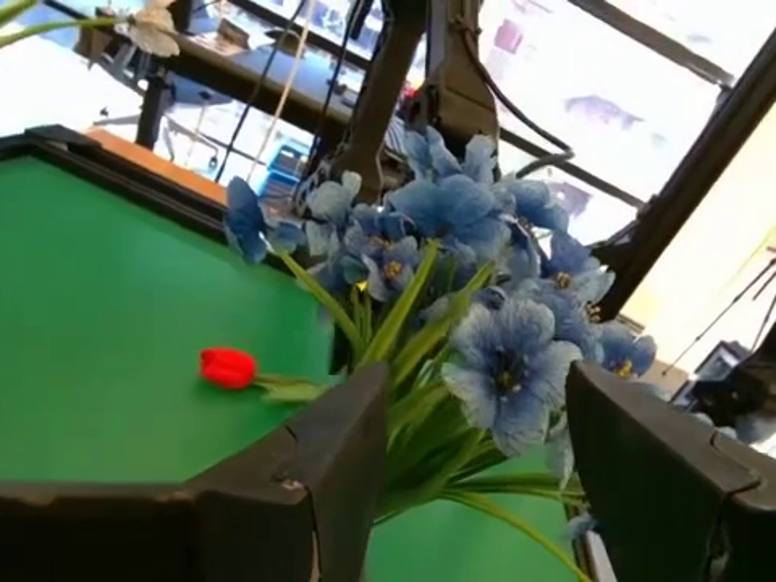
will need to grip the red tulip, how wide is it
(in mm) 49 millimetres
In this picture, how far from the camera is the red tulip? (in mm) 483 millimetres
